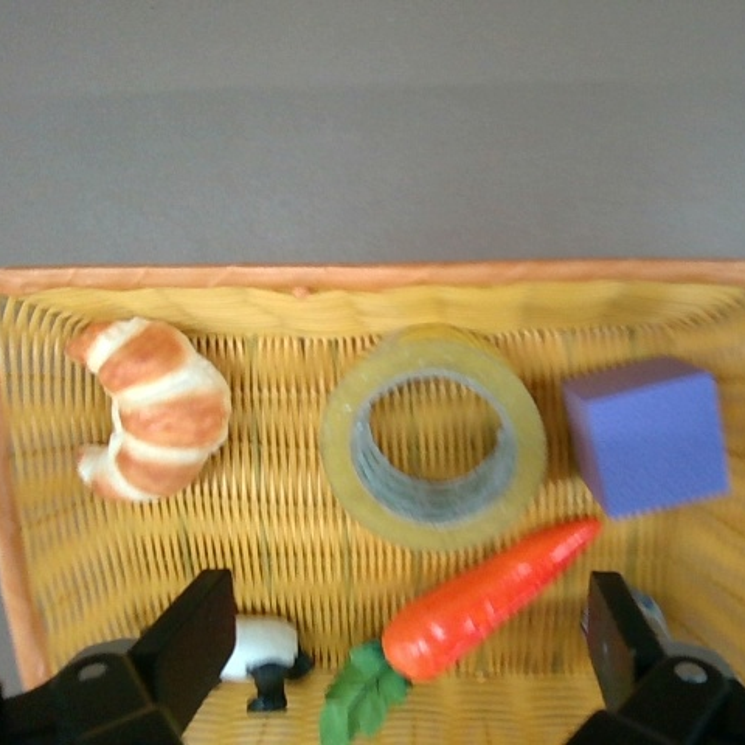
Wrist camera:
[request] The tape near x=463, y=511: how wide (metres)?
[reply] Roughly 0.108 metres
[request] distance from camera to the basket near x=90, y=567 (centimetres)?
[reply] Roughly 34.0 centimetres
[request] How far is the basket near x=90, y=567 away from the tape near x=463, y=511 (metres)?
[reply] Roughly 0.217 metres
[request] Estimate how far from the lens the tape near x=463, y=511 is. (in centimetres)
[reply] Roughly 31.4 centimetres
